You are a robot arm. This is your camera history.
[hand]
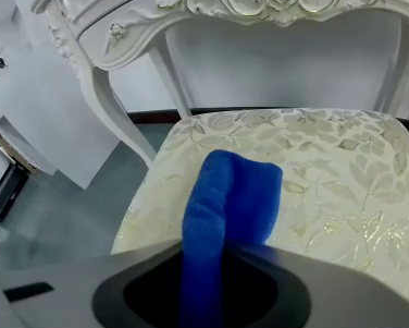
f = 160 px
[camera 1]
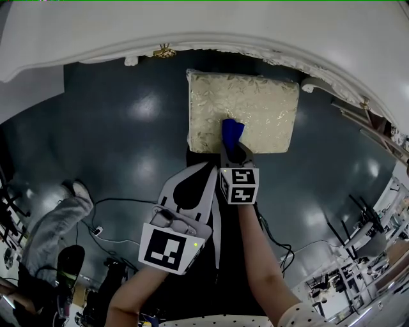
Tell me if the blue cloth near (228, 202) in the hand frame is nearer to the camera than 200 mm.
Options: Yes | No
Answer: Yes
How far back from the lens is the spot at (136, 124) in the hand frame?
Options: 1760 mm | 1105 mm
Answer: 1105 mm
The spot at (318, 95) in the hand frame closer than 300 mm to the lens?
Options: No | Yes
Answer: No
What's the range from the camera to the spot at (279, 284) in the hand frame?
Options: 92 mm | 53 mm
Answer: 53 mm
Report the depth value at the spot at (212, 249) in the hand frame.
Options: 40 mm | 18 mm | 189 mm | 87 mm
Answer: 87 mm
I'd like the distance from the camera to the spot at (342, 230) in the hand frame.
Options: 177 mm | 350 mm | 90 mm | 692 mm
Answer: 90 mm
